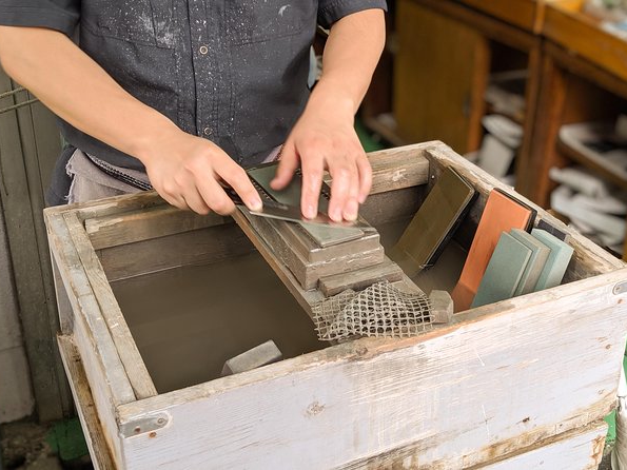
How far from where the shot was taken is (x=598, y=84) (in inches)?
99.0

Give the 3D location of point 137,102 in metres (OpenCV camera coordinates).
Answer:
(-0.23, -0.17, 1.03)

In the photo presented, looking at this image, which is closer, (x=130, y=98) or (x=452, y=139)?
(x=130, y=98)

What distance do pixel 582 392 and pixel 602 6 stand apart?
1652mm

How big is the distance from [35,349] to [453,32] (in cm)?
185

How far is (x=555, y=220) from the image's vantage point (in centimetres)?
107

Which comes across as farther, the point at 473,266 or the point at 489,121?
the point at 489,121

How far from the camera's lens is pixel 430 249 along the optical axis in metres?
1.15

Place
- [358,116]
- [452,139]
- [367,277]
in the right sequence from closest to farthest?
[367,277] < [452,139] < [358,116]

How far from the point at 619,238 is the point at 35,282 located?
64.9 inches

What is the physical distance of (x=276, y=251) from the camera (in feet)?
3.27

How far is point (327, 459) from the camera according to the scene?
35.0 inches

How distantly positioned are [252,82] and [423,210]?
33cm

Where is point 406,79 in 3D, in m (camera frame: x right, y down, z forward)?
(0.38, -0.64, 3.30)

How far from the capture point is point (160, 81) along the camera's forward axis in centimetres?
119

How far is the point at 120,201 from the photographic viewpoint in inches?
45.2

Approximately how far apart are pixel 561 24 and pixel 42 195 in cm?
157

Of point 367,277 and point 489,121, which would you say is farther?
point 489,121

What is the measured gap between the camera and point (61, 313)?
125cm

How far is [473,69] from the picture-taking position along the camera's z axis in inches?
113

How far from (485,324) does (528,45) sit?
6.06 ft

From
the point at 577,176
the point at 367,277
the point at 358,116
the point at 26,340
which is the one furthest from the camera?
the point at 358,116

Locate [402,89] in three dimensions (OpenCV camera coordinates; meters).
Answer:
(0.37, -0.61, 3.35)
